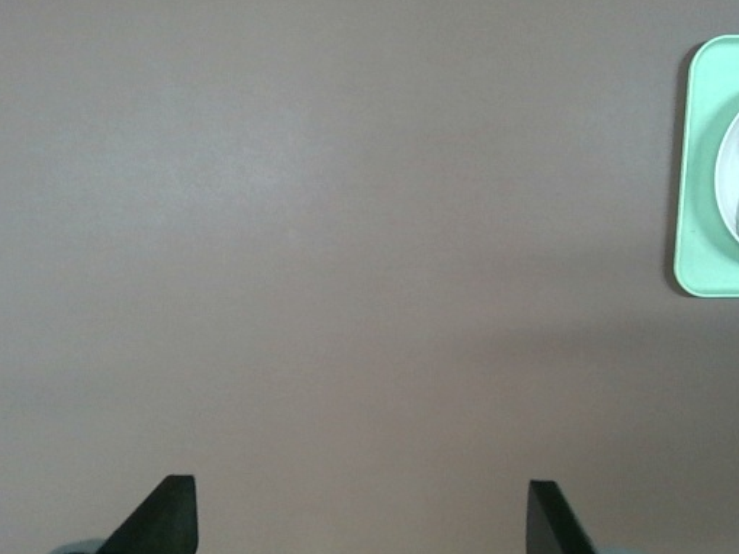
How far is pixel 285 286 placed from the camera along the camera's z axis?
623 mm

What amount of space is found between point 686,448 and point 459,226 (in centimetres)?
36.5

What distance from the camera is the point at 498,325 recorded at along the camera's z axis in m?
0.613

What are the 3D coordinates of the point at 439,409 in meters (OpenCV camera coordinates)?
(0.079, 0.151, 0.629)

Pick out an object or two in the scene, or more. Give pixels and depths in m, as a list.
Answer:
- tray [699,163]: 0.574 m

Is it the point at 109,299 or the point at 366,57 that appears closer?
the point at 366,57

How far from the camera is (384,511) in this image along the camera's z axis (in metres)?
0.648

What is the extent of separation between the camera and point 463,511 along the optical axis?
641 millimetres

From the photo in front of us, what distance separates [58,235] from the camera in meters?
0.633

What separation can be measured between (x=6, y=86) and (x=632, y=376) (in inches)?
29.28

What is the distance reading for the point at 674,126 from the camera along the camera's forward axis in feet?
1.886

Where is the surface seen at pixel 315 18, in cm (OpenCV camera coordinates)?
(-5.4, -26.4, 58.7)

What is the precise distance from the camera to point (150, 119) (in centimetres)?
61.1

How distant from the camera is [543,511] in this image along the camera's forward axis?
0.128 m

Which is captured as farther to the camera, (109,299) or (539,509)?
(109,299)

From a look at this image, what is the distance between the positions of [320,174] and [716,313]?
0.458 m

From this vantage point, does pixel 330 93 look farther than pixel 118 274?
No

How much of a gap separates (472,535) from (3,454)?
1.835 ft
